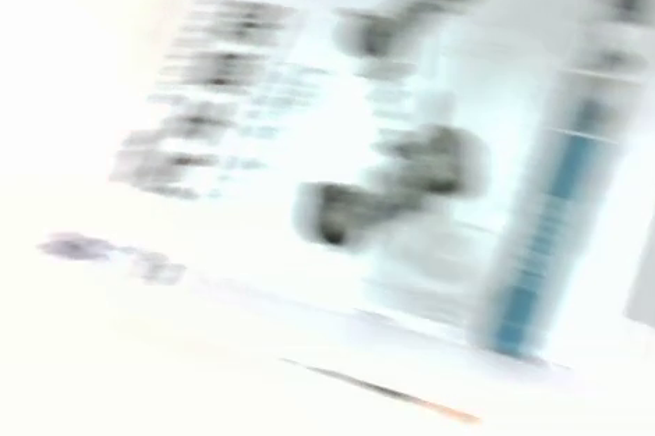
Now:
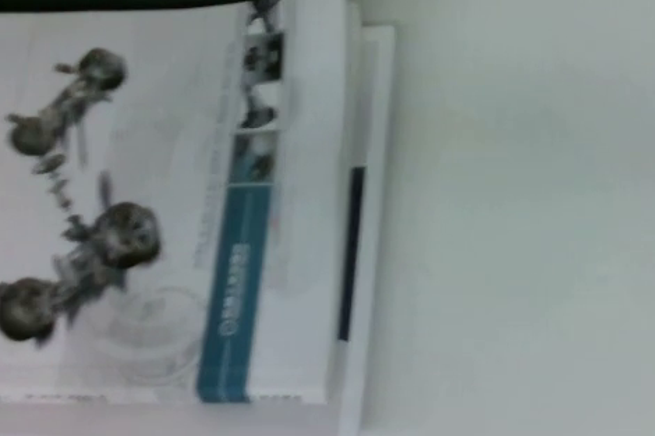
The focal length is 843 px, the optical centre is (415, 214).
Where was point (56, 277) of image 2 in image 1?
[377, 190]
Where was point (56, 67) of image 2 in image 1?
out of view
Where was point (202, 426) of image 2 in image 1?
[478, 375]
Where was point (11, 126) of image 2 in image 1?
[361, 22]
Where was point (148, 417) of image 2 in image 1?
[427, 348]
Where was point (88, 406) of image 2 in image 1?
[374, 320]
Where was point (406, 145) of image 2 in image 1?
out of view
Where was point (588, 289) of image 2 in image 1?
out of view
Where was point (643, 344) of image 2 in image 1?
out of view
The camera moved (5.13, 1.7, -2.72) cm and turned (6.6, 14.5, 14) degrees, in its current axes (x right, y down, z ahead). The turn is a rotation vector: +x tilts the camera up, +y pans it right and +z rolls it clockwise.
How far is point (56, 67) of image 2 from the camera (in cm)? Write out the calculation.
Match in image 1: out of view, so can't triangulate
Estimated depth ≈ 41.4 cm
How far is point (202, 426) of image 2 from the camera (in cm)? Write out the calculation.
Match in image 1: (478, 375)
Lens distortion: small
Without the rotation = (478, 375) rotated by (-6.6, -14.5, -14) degrees = (315, 485)
Disparity in x = 315 - 202 = 113 px
Pixels from centre = 315 - 415 = -100 px
Depth = (focal length * move right - pixels from centre * move ahead) / disparity = (843 * 5.13 - (-100) * (-2.72)) / 113 = (4324.59 - 272) / 113 = 4052.59 / 113 = 35.9 cm
